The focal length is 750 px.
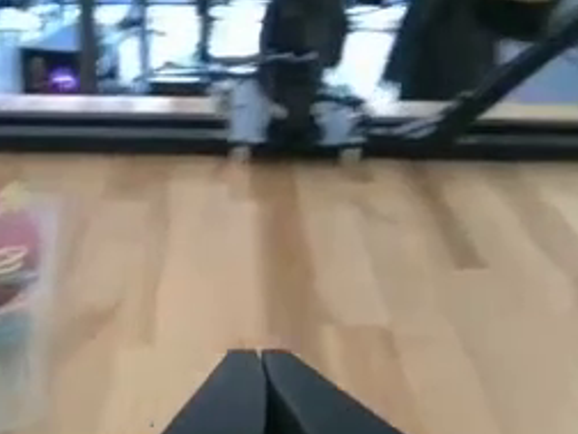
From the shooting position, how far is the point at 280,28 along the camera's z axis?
2.318 feet

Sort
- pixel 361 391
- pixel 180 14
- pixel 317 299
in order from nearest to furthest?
1. pixel 361 391
2. pixel 317 299
3. pixel 180 14

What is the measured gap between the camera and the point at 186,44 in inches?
131.86

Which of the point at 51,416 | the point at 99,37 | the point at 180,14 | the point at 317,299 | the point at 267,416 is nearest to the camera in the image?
the point at 267,416

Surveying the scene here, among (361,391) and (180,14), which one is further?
(180,14)

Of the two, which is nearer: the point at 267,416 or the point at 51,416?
the point at 267,416

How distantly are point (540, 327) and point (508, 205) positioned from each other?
19.3 centimetres

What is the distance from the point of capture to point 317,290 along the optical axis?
535 millimetres

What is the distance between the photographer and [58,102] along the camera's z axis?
87.2 centimetres

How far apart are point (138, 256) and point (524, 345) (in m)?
0.279

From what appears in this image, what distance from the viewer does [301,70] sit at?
28.69 inches

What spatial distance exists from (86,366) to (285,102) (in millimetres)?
384

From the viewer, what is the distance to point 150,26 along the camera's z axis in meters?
3.149

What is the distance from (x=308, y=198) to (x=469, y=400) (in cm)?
27.7

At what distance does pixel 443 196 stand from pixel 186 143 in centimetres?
25.2

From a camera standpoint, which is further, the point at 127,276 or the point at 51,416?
the point at 127,276

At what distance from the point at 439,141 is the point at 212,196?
0.245m

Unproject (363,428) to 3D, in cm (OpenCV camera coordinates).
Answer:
(0.8, 2.2, 7.9)

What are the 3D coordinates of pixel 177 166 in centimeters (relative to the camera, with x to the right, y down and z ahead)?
(-11.0, -4.9, 72.1)

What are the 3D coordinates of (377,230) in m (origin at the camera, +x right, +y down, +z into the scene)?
(0.070, 0.012, 0.623)

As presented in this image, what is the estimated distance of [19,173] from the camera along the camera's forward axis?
0.688m

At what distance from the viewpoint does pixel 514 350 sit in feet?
1.597

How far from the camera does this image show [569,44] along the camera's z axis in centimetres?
72.5
